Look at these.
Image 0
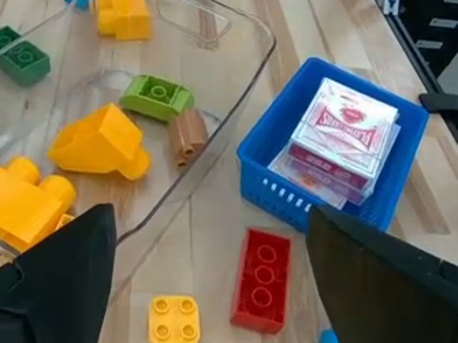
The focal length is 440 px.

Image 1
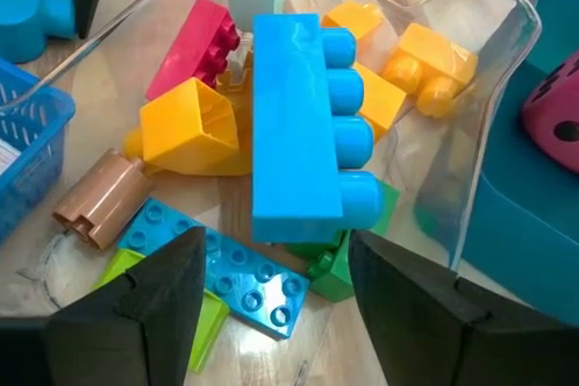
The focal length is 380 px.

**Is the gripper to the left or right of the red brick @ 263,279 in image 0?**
left

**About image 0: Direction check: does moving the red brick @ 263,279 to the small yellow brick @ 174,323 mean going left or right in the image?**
left

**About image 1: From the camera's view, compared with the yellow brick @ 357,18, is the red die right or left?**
right

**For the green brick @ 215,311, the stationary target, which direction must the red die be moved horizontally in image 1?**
left

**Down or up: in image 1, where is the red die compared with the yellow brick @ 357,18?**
down

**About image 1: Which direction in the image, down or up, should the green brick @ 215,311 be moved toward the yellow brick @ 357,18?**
up

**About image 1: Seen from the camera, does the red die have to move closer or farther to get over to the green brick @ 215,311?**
closer

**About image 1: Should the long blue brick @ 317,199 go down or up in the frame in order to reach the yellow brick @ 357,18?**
up

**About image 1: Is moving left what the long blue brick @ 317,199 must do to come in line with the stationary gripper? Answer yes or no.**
yes

